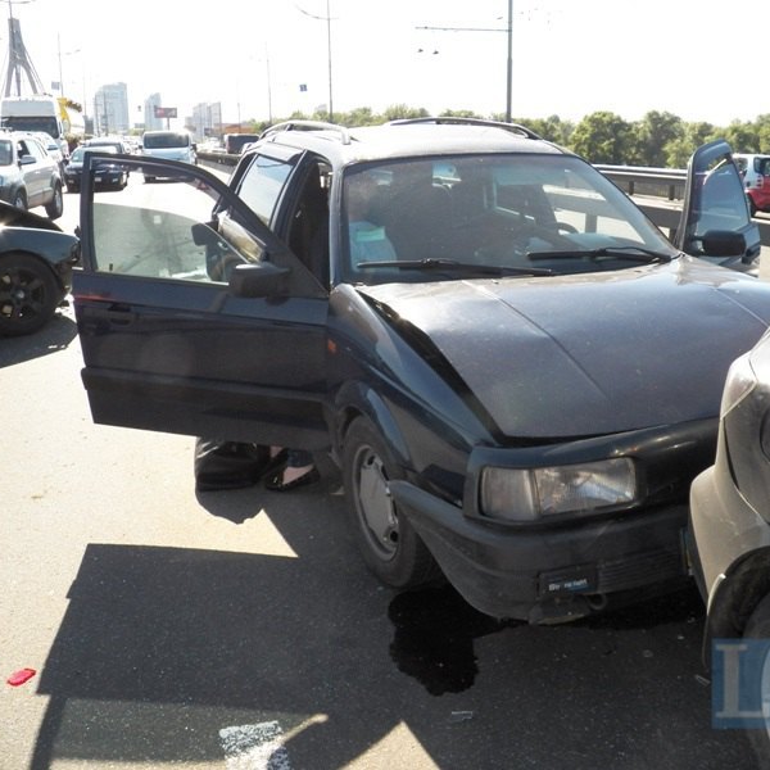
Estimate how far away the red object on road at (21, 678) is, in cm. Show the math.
Edges: (6, 683), (36, 671)
Actual size ≈ 11.6 cm
Size in pixels = √((36 − 6)² + (683 − 671)²) = 32 px
Focal length ≈ 990 px
Distance from the camera = focal length × actual size / size in pixels = 990 × 11.6 / 32 = 358.9 cm
